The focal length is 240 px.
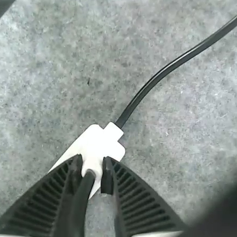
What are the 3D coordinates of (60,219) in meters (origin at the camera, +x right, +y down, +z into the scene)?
(-0.021, 0.036, 0.085)

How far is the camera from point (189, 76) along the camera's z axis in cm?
16.8

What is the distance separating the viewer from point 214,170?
163 millimetres

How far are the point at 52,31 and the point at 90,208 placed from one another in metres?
0.120

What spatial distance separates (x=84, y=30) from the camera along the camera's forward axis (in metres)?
0.160

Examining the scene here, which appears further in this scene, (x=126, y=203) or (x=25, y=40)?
(x=25, y=40)

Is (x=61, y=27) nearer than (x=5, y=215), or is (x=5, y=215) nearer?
(x=5, y=215)

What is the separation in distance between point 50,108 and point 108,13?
0.244 feet

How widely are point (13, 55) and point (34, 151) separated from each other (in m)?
0.064

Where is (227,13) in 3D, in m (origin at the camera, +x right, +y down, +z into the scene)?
(0.071, -0.069, 0.163)

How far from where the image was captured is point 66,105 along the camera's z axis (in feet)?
0.510

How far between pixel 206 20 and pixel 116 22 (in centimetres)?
6.0

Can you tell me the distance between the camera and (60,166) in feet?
0.369

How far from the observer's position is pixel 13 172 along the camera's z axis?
15.0 centimetres

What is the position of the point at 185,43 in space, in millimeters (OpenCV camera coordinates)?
(45, -50, 164)

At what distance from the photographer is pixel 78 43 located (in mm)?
159

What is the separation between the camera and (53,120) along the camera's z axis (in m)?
0.154

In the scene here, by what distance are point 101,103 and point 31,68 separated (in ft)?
0.168

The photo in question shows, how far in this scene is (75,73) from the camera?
0.157 metres

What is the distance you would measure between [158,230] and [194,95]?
10.8 centimetres
